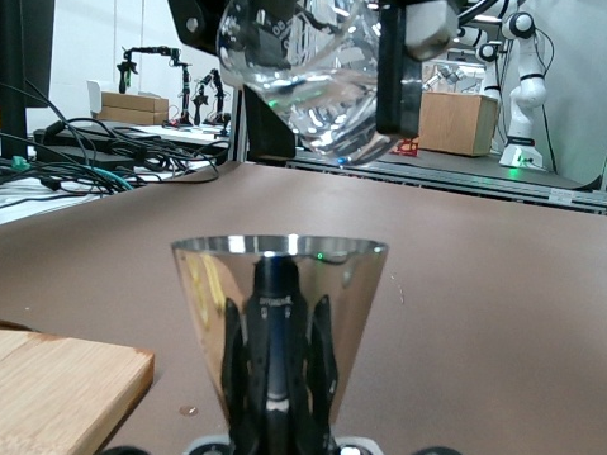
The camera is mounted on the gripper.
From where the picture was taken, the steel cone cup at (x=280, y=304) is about 99 mm away.
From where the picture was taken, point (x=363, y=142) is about 224 mm away.
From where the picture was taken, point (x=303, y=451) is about 102 mm away.
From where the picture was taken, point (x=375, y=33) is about 201 mm away.
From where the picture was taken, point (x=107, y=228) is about 591 mm away.
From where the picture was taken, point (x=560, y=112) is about 2297 mm away.
